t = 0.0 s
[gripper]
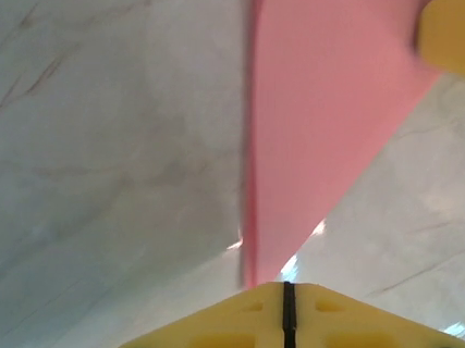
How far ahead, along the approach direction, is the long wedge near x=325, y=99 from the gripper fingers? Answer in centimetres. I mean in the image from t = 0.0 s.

3.6 cm

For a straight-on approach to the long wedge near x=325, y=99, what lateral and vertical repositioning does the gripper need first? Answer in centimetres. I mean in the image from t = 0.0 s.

0.9 cm right / 3.4 cm up

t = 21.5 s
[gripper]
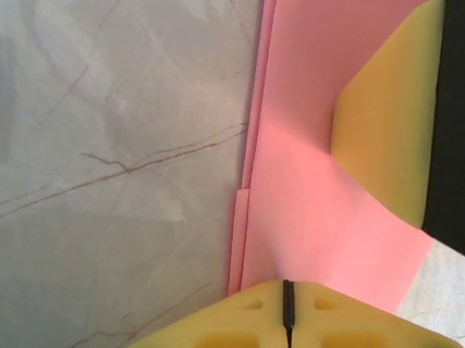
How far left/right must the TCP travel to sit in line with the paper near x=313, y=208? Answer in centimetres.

0.6 cm right

